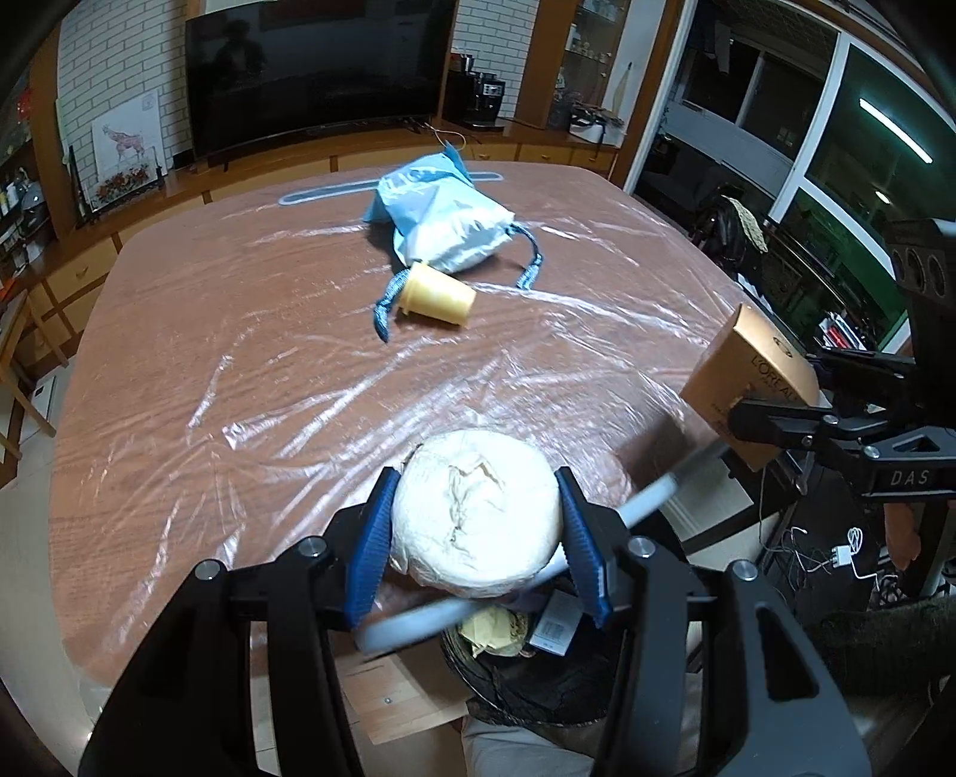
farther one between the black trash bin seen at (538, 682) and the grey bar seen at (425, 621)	The black trash bin
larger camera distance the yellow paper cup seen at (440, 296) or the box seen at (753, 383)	The yellow paper cup
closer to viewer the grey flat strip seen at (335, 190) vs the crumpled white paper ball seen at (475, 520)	The crumpled white paper ball
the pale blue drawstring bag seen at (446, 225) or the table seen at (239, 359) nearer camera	The table
